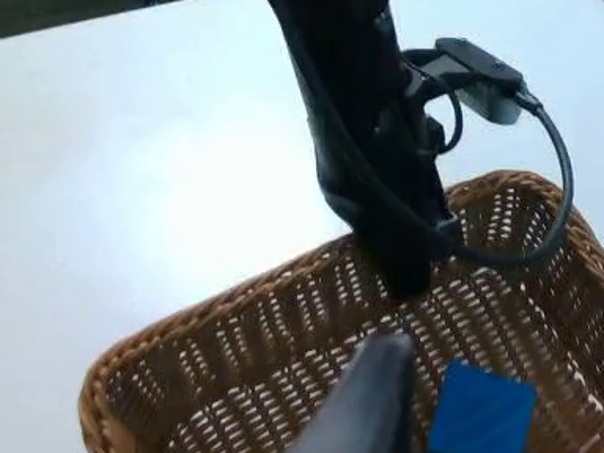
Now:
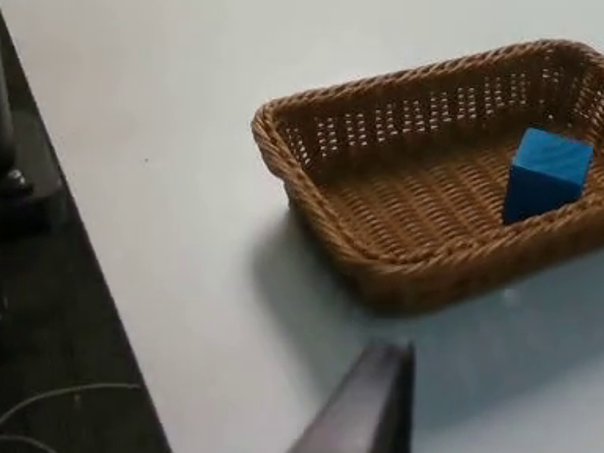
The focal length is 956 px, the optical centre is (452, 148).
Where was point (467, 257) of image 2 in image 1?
out of view
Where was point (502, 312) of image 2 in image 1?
out of view
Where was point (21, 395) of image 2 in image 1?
out of view
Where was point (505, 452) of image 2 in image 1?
out of view
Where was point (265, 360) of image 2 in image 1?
out of view
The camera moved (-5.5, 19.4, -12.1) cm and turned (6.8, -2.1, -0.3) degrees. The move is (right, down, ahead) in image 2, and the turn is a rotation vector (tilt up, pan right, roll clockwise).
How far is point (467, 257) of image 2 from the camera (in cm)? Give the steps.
Same point in image 1: out of view, so can't triangulate
Depth by eye: about 56.3 cm
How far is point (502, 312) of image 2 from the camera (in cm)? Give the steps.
Same point in image 1: out of view, so can't triangulate
Depth by eye: about 61.9 cm
